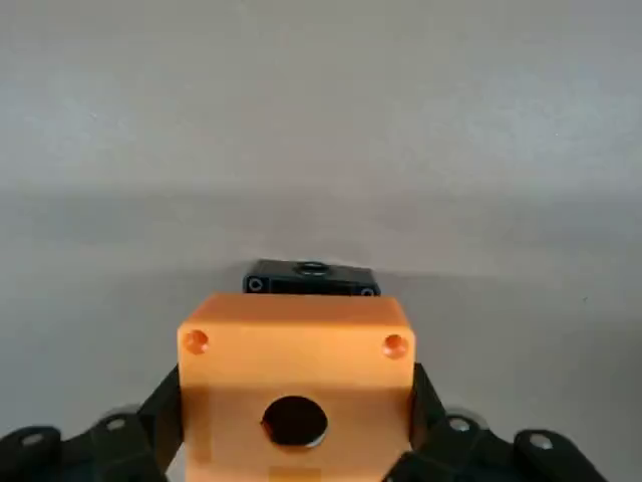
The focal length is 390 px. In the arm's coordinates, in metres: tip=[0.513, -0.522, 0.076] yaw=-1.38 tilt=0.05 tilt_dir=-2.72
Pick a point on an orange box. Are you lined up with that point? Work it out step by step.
Orange box: at (337, 353)
Going straight down, the gripper lands at: (302, 372)
Error right in the image ~ 0.013 m
Error up in the image ~ 0.022 m
Image right, in the arm's axes = (cos(yaw), sin(yaw)) = (cos(-1.38), sin(-1.38)) = (0.190, -0.982)
Image up, in the arm's axes = (-sin(yaw), cos(yaw)) = (0.982, 0.190)
Move = error right * image right + error up * image up = 0.013 * (0.190, -0.982) + 0.022 * (0.982, 0.190) = (0.024, -0.009) m
Target = tip + move = (0.513, -0.522) + (0.024, -0.009) = (0.537, -0.531) m
Distance to move = sqrt(0.024**2 + (-0.009)**2) = 0.026 m
Lined up (within 0.02 m)? 0.026 >= 0.02, so no
